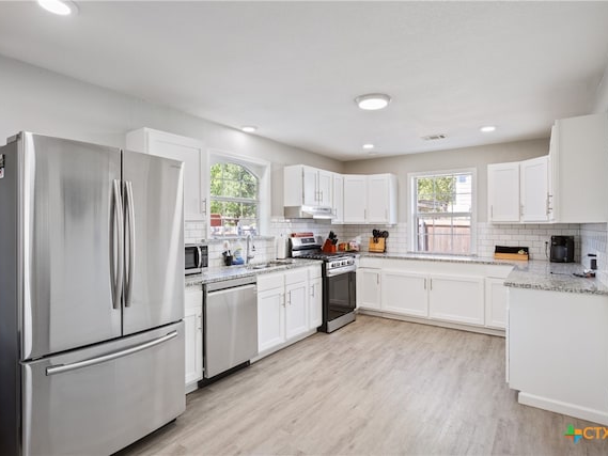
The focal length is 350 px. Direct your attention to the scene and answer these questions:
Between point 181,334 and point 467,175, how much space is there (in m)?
4.39

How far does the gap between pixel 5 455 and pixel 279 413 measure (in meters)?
1.51

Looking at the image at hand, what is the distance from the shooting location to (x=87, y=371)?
1.92 m

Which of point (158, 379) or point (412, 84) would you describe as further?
point (412, 84)

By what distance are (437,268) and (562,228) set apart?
5.11 feet

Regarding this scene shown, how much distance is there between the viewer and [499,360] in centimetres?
342

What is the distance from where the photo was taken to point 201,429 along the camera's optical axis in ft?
7.73

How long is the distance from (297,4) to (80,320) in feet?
6.49

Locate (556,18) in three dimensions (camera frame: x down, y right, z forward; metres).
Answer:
(-1.12, 1.35, 1.86)

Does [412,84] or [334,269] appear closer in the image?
[412,84]

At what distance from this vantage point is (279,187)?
465 centimetres

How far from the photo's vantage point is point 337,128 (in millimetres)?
3991

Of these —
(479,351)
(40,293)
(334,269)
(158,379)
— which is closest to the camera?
(40,293)

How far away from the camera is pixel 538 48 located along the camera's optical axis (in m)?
2.17

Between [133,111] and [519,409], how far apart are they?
12.5 feet

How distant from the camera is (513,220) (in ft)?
14.0

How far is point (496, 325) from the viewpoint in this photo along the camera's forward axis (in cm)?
407

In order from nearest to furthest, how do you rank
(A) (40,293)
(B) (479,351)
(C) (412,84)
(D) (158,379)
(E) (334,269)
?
(A) (40,293), (D) (158,379), (C) (412,84), (B) (479,351), (E) (334,269)

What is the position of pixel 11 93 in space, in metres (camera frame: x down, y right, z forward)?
(-0.88, -1.91, 2.36)

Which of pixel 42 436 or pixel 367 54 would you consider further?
pixel 367 54

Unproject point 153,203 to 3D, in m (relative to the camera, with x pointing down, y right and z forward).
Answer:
(-0.16, -0.95, 2.27)

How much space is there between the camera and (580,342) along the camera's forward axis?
2365 mm

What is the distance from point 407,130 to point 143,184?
9.81 ft
